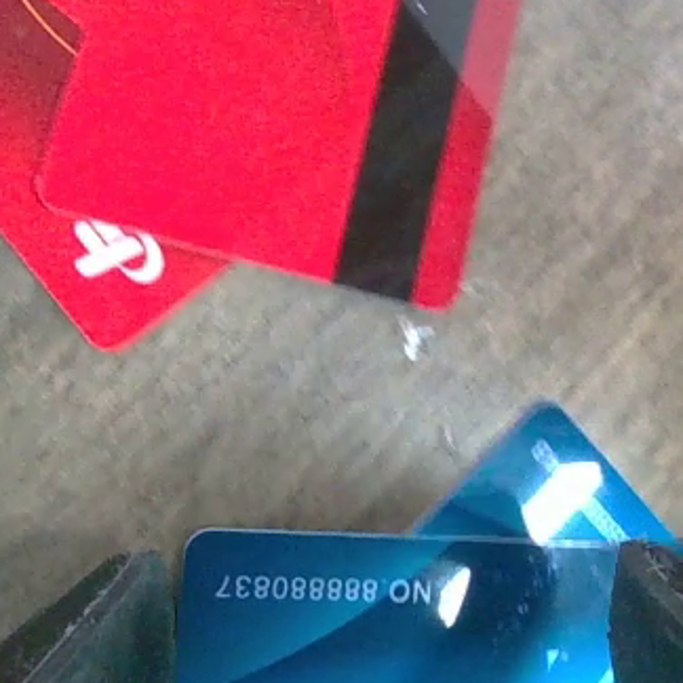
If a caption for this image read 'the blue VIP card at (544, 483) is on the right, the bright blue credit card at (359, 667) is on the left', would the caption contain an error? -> No
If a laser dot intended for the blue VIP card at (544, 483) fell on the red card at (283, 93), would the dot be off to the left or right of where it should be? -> Left
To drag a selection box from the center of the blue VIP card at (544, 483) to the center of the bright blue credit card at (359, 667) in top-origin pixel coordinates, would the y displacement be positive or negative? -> Positive
